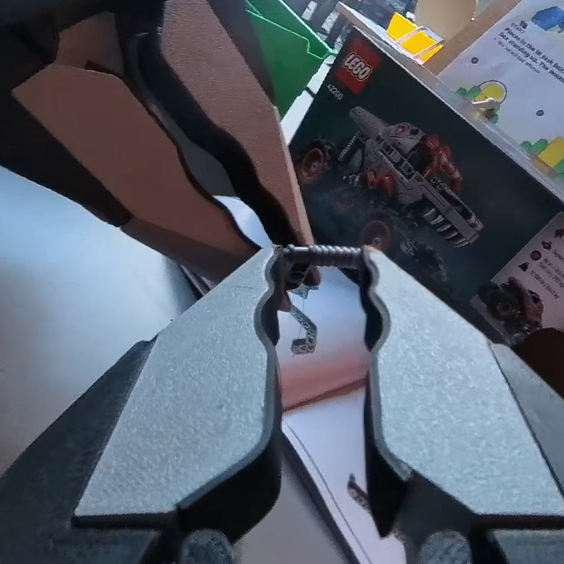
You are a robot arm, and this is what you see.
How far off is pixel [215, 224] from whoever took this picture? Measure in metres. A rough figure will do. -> The camera's distance to pixel [215, 224] comes out to 0.15m.
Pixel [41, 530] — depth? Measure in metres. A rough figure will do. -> Pixel [41, 530] lies at roughly 0.06m from the camera.
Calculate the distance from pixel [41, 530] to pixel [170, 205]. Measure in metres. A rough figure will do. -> The actual distance between pixel [41, 530] and pixel [170, 205] is close to 0.09m.
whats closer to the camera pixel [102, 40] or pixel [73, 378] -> Of pixel [73, 378] and pixel [102, 40], the one nearer the lens is pixel [102, 40].
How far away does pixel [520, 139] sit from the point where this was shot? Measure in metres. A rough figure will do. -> The z-distance from the camera to pixel [520, 139] is 0.41m.
